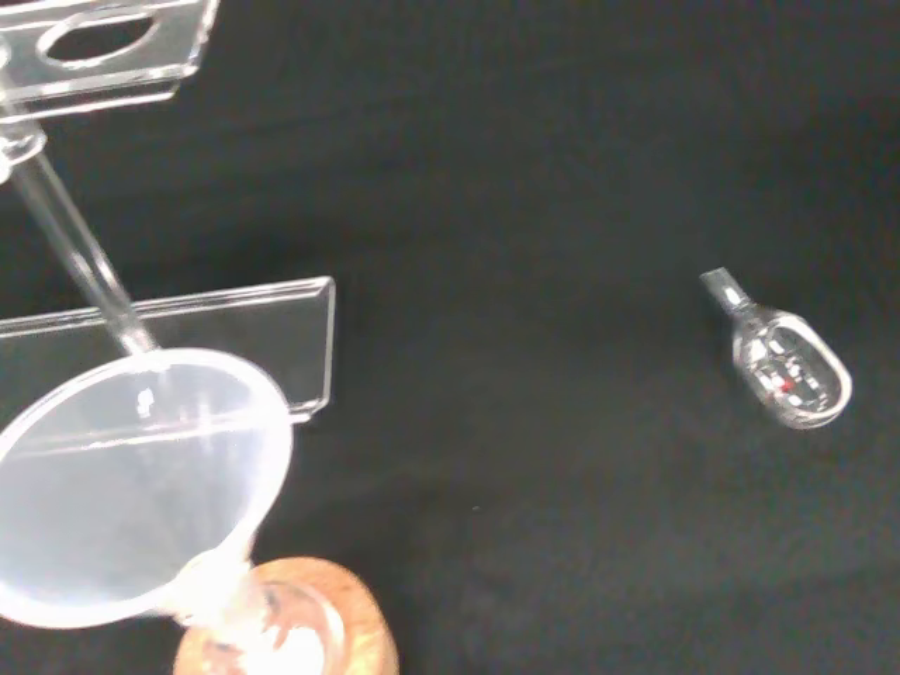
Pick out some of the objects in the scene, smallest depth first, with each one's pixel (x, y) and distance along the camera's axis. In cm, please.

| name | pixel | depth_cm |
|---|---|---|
| translucent plastic funnel | [134, 470] | 26.0 |
| round cork stand | [369, 644] | 31.9 |
| small clear scoop | [785, 363] | 40.6 |

